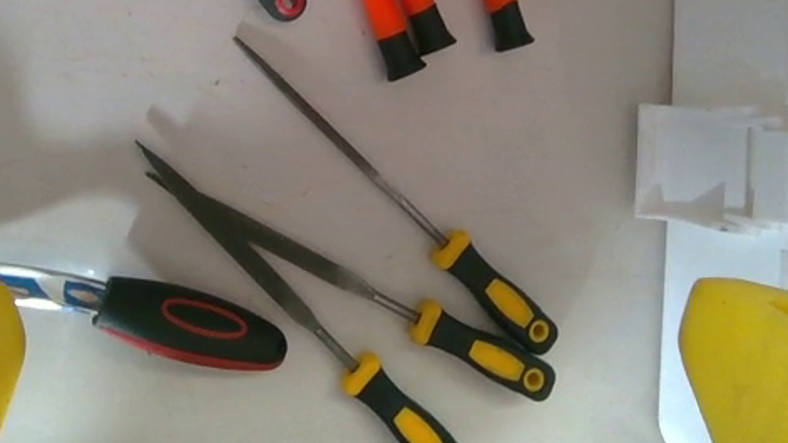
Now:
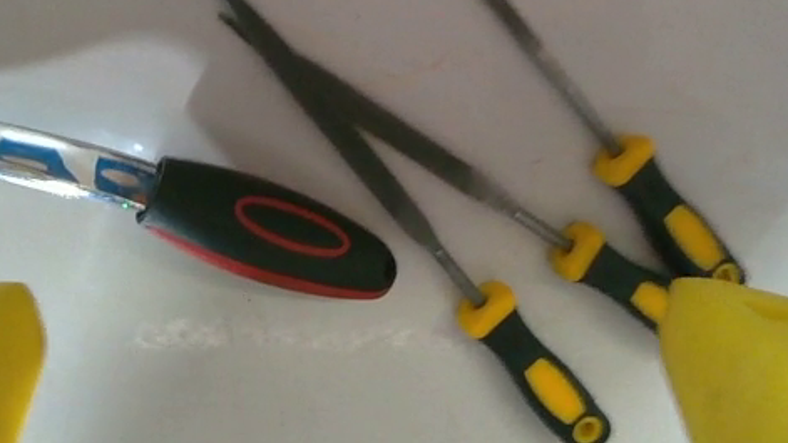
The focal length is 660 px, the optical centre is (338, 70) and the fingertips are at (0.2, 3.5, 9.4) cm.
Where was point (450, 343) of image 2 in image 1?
[337, 404]
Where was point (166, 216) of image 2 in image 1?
[113, 317]
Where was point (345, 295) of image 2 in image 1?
[248, 367]
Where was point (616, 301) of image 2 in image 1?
[459, 358]
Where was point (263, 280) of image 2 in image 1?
[186, 360]
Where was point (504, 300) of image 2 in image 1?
[371, 362]
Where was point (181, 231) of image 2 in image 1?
[124, 327]
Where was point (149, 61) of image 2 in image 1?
[99, 209]
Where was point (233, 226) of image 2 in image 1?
[161, 321]
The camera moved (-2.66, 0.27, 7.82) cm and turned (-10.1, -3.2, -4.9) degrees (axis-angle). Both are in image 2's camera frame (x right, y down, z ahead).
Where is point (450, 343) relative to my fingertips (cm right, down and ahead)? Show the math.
Match in image 1: (337, 404)
Lens distortion: small
Without the rotation = (337, 404) rotated by (10.1, 3.2, 4.9) degrees = (351, 269)
Shift in x = 351 - 450 = -99 px
Pixels from centre = 351 - 338 = 13 px
Depth = (focal length * move right - pixels from centre * move ahead) / shift = (660 * (-2.66) - 13 * 7.82) / (-99) = (-1755.6 - 101.66) / (-99) = -1857.26 / (-99) = 18.8 cm
Right of the camera = (x - centre x) * depth / focal length = (450 - 338) * 18.8 / 660 = 3.2 cm
Down from the camera = (y - centre y) * depth / focal length = (343 - 70) * 18.8 / 660 = 7.8 cm
From the fingertips = (right, down, depth) - fingertips = (3.2, 7.8, 18.8) - (0.2, 3.5, 9.4) = (3.0, 4.3, 9.4) cm
Between the fingers? no
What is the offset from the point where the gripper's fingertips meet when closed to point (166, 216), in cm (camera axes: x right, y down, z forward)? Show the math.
Match in image 1: (113, 317)
Lens distortion: small
Without the rotation = (113, 317) rotated by (10.1, 3.2, 4.9) degrees = (148, 171)
Shift in y = 171 - 216 = -45 px
Pixels from centre = 171 - 70 = 101 px
Depth = (focal length * move down - pixels from centre * move ahead) / shift = (660 * 0.27 - 101 * 7.82) / (-45) = (178.2 - 789.82) / (-45) = -611.62 / (-45) = 13.6 cm
Right of the camera = (x - centre x) * depth / focal length = (166 - 338) * 13.6 / 660 = -3.5 cm
Down from the camera = (y - centre y) * depth / focal length = (216 - 70) * 13.6 / 660 = 3.0 cm
From the fingertips = (right, down, depth) - fingertips = (-3.5, 3.0, 13.6) - (0.2, 3.5, 9.4) = (-3.7, -0.5, 4.2) cm
Between the fingers? no
